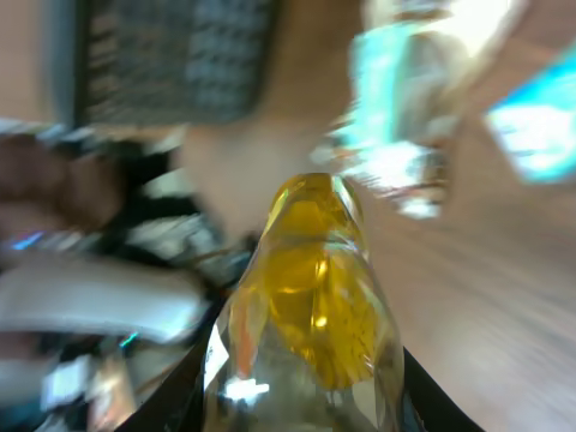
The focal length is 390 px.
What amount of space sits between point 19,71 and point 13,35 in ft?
0.229

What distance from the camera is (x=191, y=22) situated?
488mm

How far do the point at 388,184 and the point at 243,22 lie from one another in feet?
1.012

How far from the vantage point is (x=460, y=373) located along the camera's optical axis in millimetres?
352

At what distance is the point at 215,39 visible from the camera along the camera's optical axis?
516 millimetres

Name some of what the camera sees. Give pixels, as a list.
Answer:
- bottle (315, 288)

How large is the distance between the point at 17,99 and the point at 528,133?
0.930m

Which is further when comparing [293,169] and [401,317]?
[293,169]

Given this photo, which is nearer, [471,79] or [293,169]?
[471,79]

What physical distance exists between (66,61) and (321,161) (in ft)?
1.031

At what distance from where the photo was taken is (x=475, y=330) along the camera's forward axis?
0.338 meters

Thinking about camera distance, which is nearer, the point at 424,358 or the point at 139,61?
the point at 424,358

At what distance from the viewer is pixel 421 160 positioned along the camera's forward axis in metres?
0.348

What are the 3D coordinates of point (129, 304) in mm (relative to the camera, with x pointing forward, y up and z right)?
(403, -89, -160)

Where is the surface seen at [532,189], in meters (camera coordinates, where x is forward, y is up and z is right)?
(0.296, 0.021, 0.195)

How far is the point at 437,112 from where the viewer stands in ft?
1.108

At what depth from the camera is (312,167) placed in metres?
0.529

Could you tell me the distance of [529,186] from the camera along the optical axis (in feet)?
0.975
